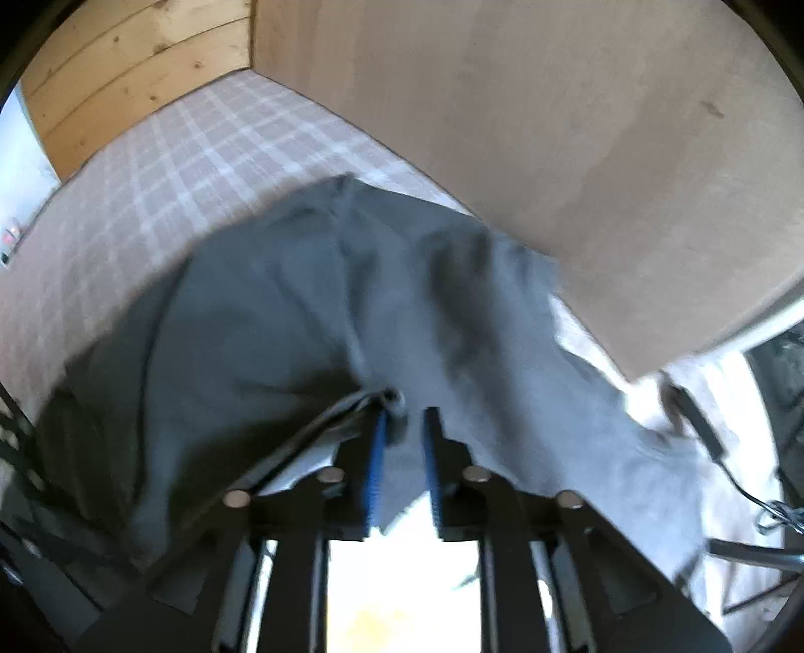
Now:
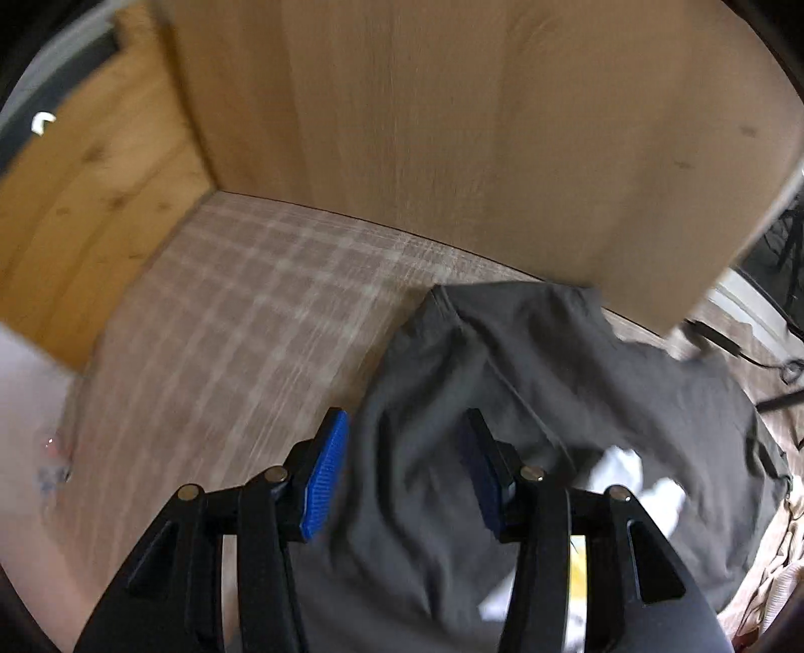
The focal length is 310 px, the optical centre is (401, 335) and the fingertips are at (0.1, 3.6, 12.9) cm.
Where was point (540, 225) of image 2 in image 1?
[503, 152]
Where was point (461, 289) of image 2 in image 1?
[376, 191]
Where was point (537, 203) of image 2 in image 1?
[505, 118]
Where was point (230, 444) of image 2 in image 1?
[105, 260]
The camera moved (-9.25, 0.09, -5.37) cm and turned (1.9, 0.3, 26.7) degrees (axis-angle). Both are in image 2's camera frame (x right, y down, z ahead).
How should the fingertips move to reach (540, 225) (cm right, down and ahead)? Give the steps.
In image 1: (503, 152)
Lens distortion: too large to triangulate
Depth by eye ≈ 19.3 cm
Right of the camera ≈ 9.8 cm
Down from the camera ≈ -7.7 cm
Offset = (right, down, depth) − fingertips = (9.8, -7.7, 19.3) − (0.1, 3.6, 12.9) = (9.7, -11.3, 6.4) cm
Would the fingertips close on that exact spot? no
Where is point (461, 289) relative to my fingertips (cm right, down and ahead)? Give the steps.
In image 1: (376, 191)
Lens distortion: small
Corrected for the turn = (376, 191) rotated by (-1.9, -0.3, -26.7) degrees = (316, 229)
Parallax in x = 316 − 461 = -145 px
Pixels from centre = 316 − 401 = -85 px
Depth = (focal length × move right − pixels from centre × move ahead) / parallax = (310 × (-9.25) − (-85) × (-5.37)) / (-145) = (-2867.5 − 456.45) / (-145) = -3323.95 / (-145) = 22.9 cm
Right of the camera = (x − centre x) × depth / focal length = (461 − 401) × 22.9 / 310 = 4.4 cm
Down from the camera = (y − centre y) × depth / focal length = (289 − 335) × 22.9 / 310 = -3.4 cm
Offset = (right, down, depth) − fingertips = (4.4, -3.4, 22.9) − (0.1, 3.6, 12.9) = (4.3, -7.0, 10.0) cm
Would the fingertips close on that exact spot? no
